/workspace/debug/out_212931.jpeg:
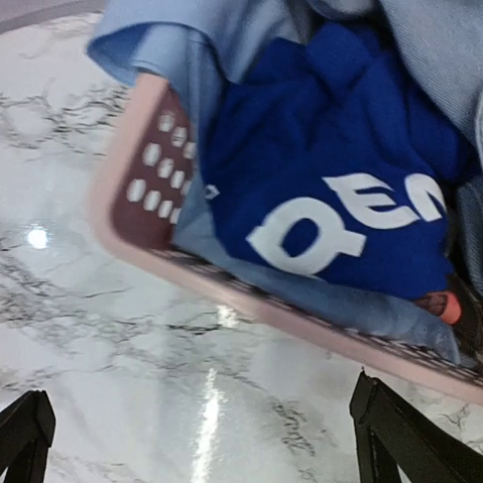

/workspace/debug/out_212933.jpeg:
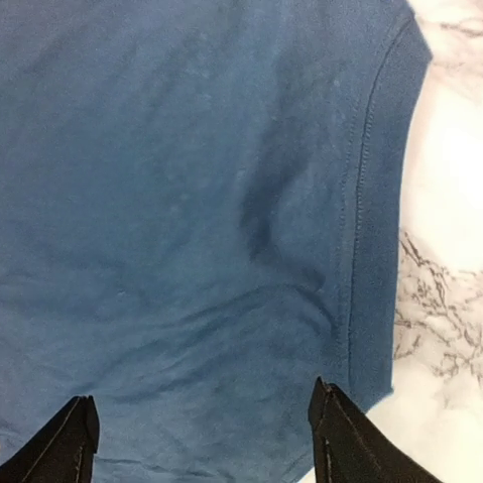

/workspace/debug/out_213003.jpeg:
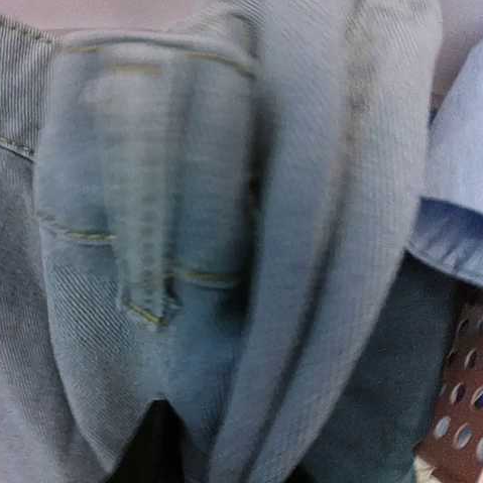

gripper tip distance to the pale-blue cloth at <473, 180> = 0.112 meters
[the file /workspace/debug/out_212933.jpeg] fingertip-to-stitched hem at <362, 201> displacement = right 0.074 meters, up 0.041 meters, forward 0.072 meters
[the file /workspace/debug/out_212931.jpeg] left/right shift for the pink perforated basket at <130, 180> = left 0.022 meters
